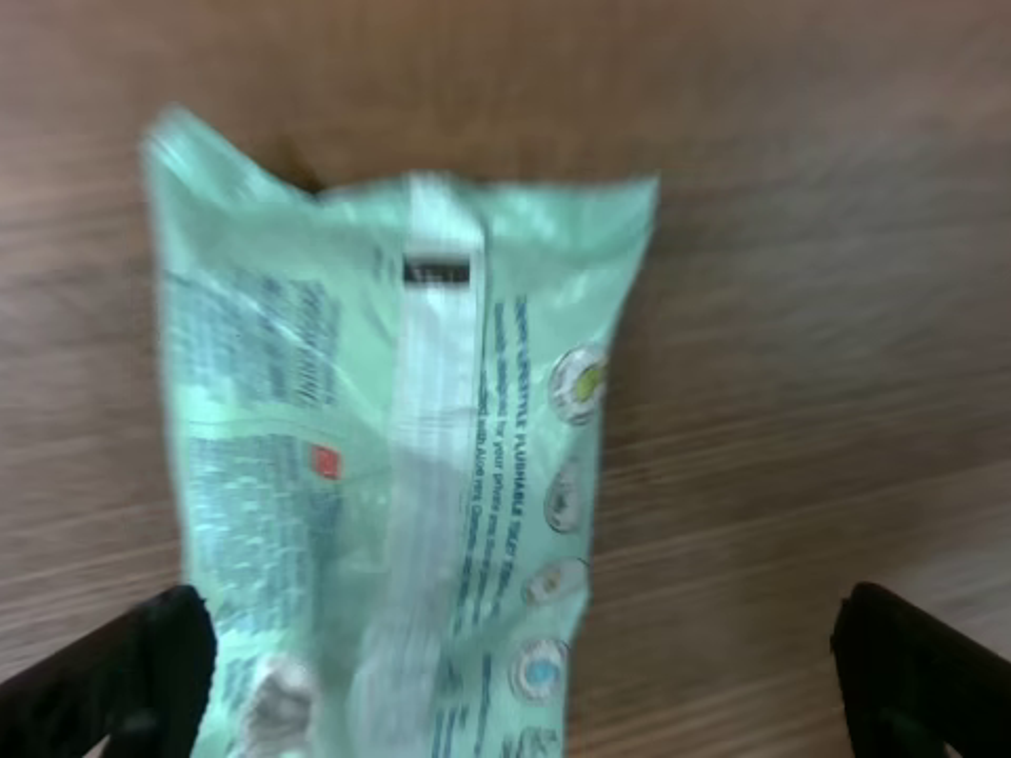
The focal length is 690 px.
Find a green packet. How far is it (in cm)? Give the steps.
Location: (392, 308)
Edge pixels: (170, 431), (595, 494)
Size in the image = sqrt((595 - 170)^2 + (494 - 431)^2) = 430 px
True size: about 7.6 cm
Distance = focal length * true size / size in the image = 690 * 7.6 / 430 = 12.2 cm
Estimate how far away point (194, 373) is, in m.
0.111
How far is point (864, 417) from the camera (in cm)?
16.6
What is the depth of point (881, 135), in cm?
15.0
